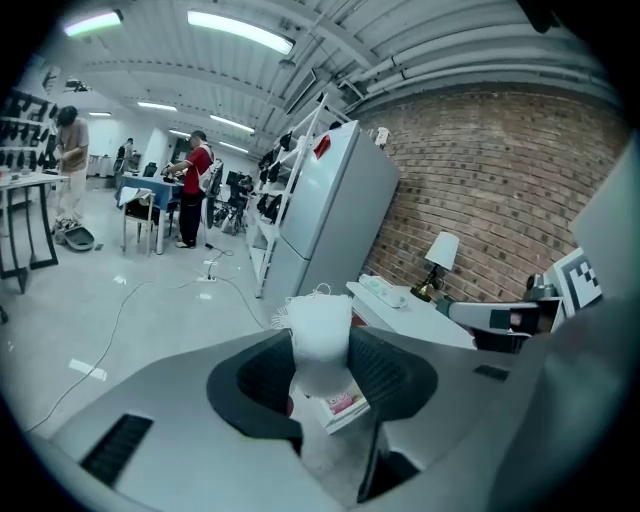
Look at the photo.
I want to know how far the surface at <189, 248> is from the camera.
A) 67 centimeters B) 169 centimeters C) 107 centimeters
B) 169 centimeters
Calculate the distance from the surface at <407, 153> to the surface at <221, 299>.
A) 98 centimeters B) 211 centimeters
B) 211 centimeters
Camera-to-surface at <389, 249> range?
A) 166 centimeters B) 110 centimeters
B) 110 centimeters
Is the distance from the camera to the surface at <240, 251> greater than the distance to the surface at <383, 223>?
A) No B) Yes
B) Yes
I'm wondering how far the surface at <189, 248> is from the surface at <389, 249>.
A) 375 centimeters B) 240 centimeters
B) 240 centimeters
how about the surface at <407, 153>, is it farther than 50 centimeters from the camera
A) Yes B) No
A) Yes
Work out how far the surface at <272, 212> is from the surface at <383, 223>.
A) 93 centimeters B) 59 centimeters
A) 93 centimeters
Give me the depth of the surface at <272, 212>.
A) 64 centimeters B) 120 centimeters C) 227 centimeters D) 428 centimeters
B) 120 centimeters
